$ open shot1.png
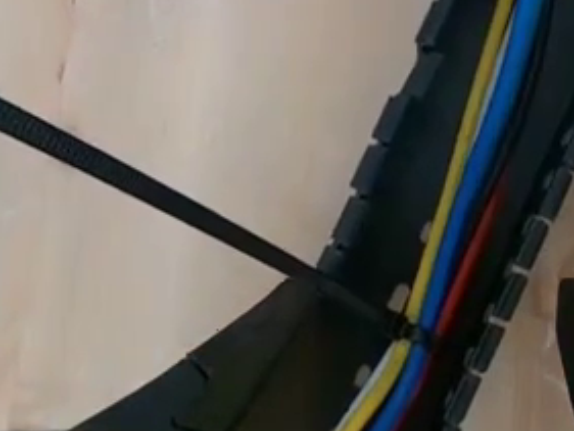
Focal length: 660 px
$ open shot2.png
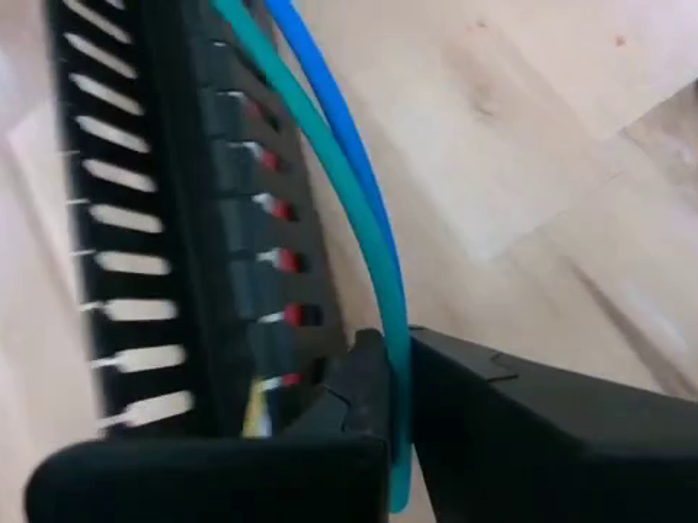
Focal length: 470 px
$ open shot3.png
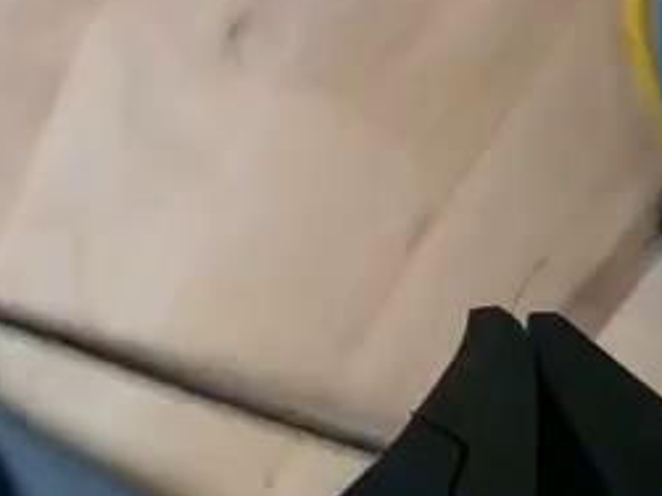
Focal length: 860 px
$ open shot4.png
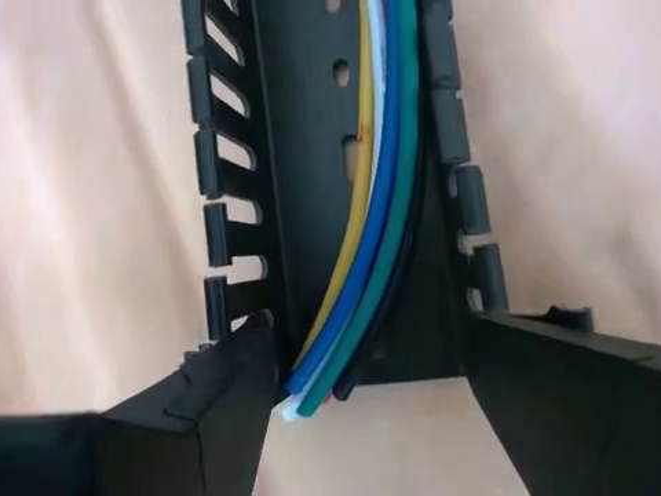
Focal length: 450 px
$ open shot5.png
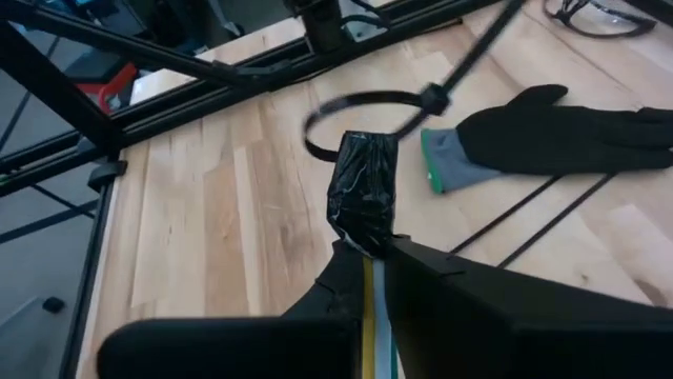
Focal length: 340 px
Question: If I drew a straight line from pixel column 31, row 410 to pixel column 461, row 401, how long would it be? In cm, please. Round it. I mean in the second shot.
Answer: 18 cm

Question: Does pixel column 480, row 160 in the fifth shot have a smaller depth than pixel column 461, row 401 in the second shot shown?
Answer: nope

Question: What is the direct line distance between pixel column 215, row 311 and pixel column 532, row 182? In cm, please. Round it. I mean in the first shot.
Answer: 11 cm

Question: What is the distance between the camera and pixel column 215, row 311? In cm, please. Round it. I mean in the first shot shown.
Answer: 22 cm

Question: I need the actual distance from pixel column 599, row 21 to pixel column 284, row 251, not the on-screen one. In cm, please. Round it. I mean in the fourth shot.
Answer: 10 cm

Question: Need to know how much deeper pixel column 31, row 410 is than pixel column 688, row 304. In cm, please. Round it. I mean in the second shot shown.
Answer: 7 cm

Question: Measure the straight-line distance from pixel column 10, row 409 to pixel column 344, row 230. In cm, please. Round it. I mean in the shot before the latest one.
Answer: 14 cm

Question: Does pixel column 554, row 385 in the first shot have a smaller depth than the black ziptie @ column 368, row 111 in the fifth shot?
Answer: yep

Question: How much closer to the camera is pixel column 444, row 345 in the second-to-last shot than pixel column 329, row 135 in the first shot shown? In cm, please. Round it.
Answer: 9 cm

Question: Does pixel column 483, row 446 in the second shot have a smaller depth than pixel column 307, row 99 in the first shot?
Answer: yep

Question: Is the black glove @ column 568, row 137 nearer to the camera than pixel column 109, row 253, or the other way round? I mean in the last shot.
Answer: the black glove @ column 568, row 137

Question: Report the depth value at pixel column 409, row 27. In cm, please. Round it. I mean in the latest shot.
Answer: 49 cm

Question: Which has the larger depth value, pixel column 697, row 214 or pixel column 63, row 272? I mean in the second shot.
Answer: pixel column 63, row 272

